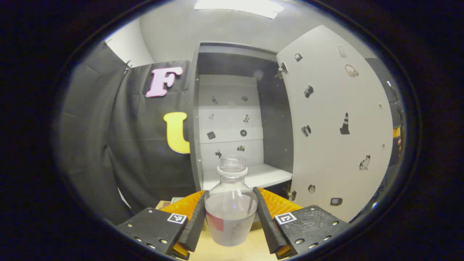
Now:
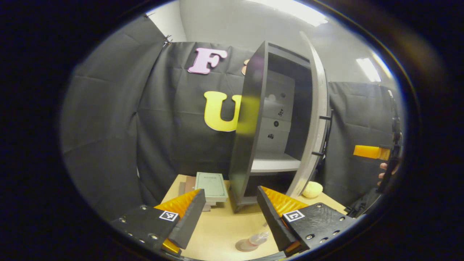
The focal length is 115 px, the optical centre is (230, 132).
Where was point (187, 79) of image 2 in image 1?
[146, 104]
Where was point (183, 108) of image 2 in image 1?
[146, 134]
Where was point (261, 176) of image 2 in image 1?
hidden
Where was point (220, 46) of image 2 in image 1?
[176, 62]
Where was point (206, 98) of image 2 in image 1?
[166, 121]
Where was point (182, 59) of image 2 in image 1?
[140, 84]
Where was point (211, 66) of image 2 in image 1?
[167, 86]
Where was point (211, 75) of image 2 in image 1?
[169, 96]
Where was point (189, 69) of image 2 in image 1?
[147, 94]
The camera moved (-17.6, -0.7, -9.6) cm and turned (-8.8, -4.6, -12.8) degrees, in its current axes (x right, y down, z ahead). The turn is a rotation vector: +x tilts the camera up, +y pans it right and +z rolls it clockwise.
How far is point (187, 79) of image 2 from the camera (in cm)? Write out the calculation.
Match in image 1: (146, 104)
Lens distortion: too large to triangulate
Depth ≈ 79.1 cm
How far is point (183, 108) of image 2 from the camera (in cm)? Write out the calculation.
Match in image 1: (146, 134)
Lens distortion: too large to triangulate
Depth ≈ 80.0 cm
